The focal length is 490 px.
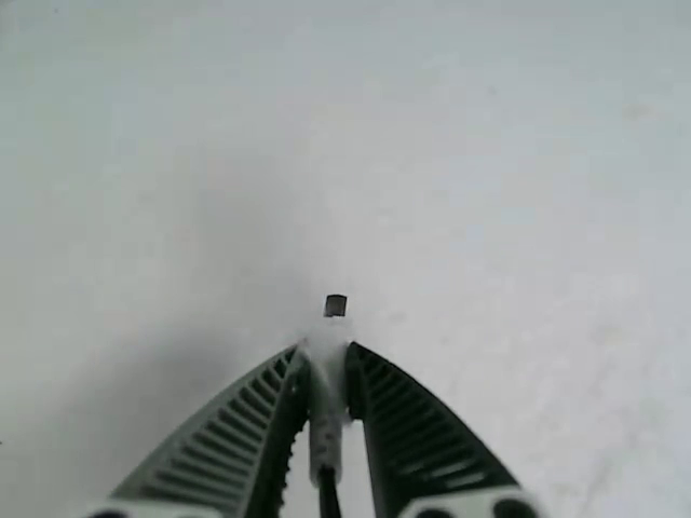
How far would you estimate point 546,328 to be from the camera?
7.08 inches

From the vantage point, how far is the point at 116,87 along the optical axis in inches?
8.32

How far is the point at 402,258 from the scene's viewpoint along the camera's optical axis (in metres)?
0.188

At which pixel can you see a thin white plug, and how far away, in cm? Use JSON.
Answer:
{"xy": [327, 406], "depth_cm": 12.0}

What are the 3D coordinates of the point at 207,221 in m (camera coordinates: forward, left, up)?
(0.188, 0.048, 0.012)

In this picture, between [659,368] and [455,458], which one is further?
[659,368]

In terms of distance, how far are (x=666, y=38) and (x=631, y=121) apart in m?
0.068

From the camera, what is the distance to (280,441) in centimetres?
9.5

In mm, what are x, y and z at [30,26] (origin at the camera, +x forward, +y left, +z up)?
(223, 138, 103)

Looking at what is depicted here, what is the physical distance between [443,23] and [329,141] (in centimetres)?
9.5

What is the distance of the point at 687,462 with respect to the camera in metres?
0.162

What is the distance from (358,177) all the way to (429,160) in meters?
0.032

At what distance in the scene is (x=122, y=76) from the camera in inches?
8.45

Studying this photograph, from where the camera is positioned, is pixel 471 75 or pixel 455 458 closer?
pixel 455 458

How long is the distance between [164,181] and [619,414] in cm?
18.5

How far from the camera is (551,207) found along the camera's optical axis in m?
0.203

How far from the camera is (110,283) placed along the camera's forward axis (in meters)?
0.174

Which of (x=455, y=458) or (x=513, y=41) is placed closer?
(x=455, y=458)
